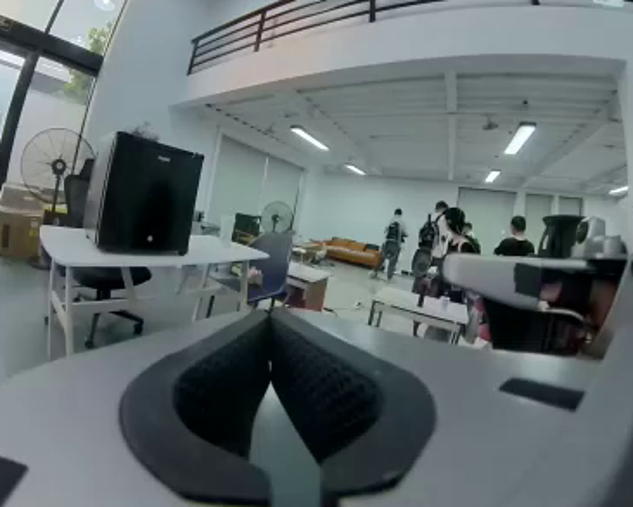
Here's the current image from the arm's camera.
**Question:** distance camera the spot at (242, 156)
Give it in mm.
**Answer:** 5175mm

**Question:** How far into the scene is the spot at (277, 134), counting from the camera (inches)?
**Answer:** 195.5in

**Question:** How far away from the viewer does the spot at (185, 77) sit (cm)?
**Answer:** 317.1cm

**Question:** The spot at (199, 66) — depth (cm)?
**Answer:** 318.2cm

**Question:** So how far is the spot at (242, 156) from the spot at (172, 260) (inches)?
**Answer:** 187.4in

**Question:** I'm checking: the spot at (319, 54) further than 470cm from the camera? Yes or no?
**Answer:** no

